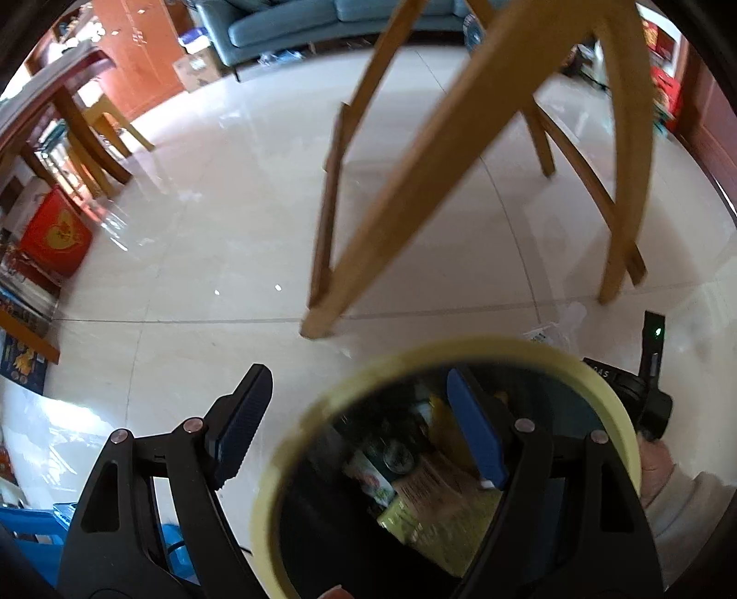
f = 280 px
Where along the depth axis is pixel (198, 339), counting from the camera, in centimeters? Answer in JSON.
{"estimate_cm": 50.7}
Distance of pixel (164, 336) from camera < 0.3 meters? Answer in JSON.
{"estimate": false}
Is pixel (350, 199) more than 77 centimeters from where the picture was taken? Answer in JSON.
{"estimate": false}
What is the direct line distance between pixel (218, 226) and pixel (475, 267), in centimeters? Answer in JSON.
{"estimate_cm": 60.1}
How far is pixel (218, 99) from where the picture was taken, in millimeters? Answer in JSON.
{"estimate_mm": 1207}
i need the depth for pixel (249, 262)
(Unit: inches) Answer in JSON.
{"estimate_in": 22.3}
